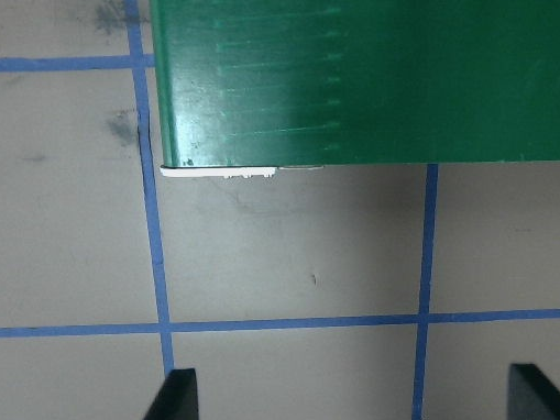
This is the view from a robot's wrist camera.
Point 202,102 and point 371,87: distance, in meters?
About 0.114 meters, straight-line.

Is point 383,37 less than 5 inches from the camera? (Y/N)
N

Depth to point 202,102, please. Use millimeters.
That's 344 millimeters.

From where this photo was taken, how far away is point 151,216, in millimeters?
It's 446 millimeters away.

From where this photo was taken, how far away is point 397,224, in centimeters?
The camera is 44.6 centimeters from point 397,224.

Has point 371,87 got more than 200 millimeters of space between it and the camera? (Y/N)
Y

